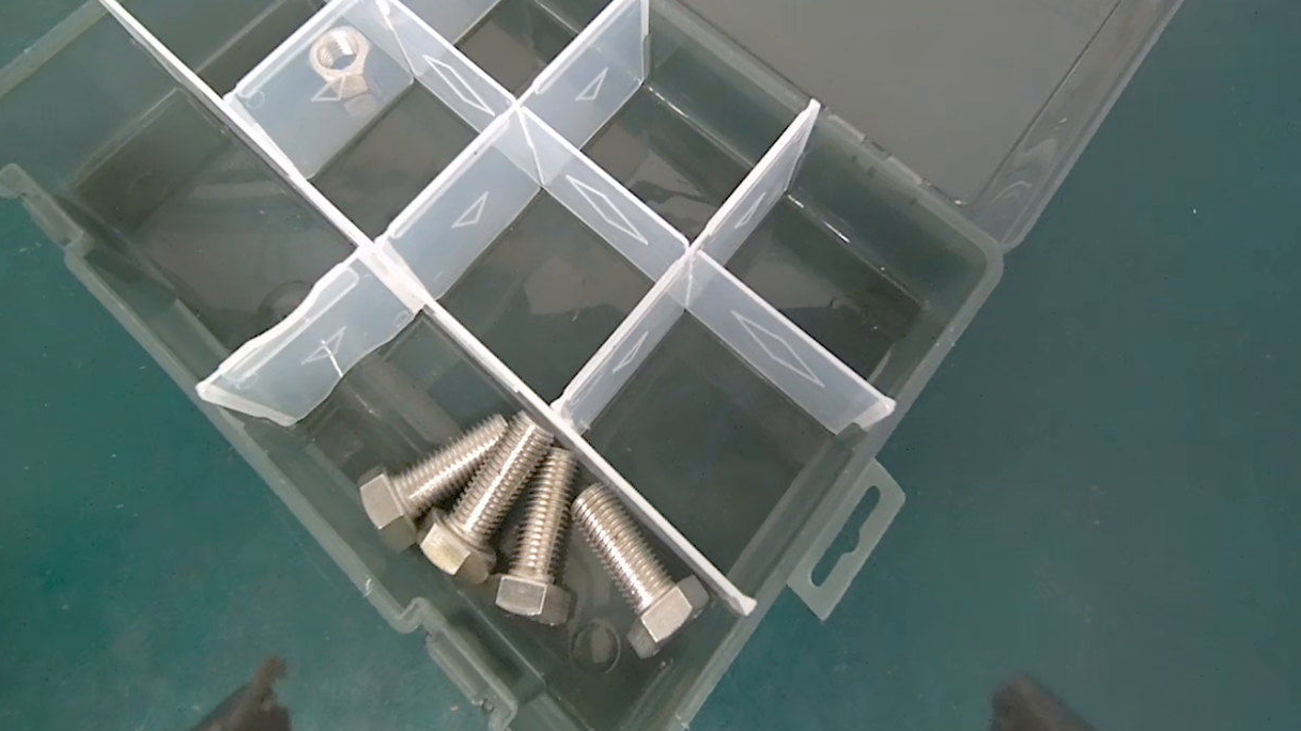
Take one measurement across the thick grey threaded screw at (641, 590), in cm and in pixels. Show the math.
Real size ≈ 4.1 cm
Opposite edges: (583, 531), (680, 630)
Size in pixels = √((680 - 583)² + (630 - 531)²) = 139 px
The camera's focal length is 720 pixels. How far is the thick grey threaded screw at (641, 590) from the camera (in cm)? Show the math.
Depth = focal length · real size / size in pixels = 720 · 4.1 / 139 = 21.2 cm
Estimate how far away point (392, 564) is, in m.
0.216
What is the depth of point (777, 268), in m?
0.278
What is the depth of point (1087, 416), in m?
0.262
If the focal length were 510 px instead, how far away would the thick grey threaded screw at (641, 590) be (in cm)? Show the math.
Depth = focal length · real size / size in pixels = 510 · 4.1 / 139 = 15.0 cm
